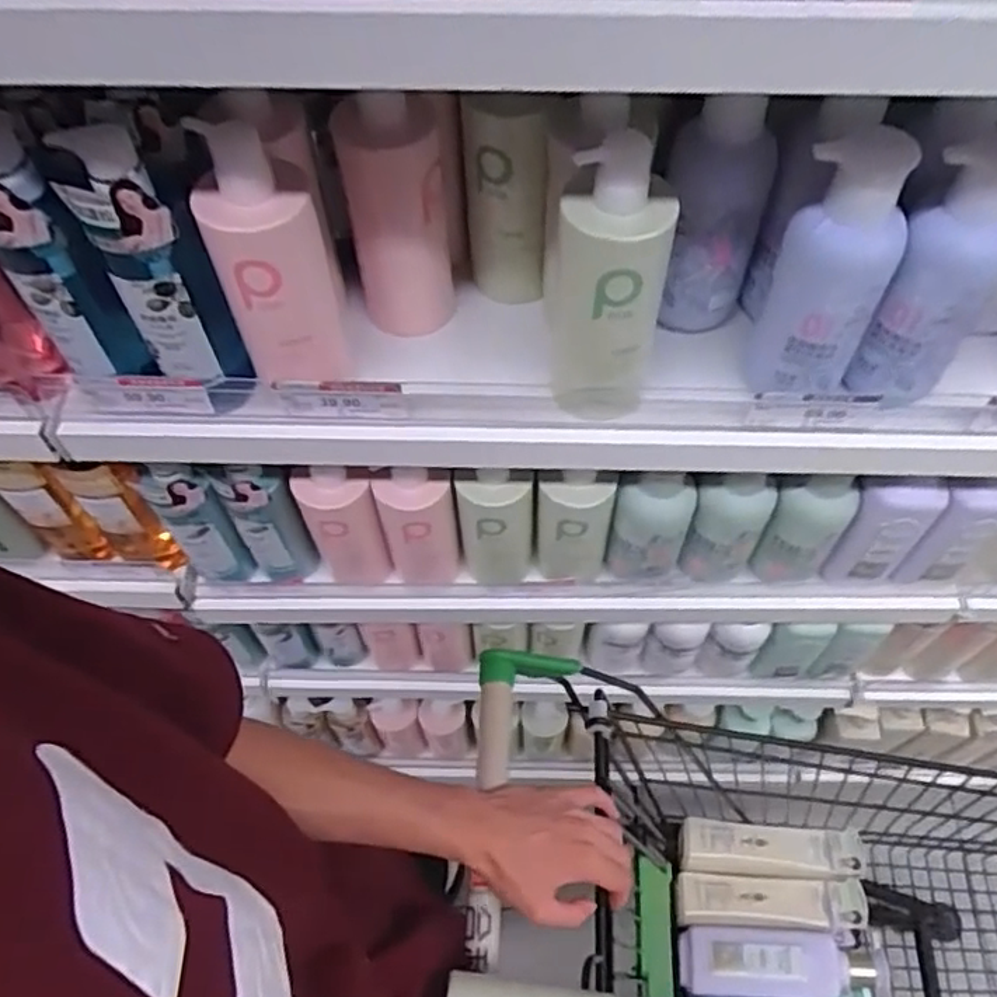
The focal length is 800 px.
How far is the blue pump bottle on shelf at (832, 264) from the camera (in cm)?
57.7
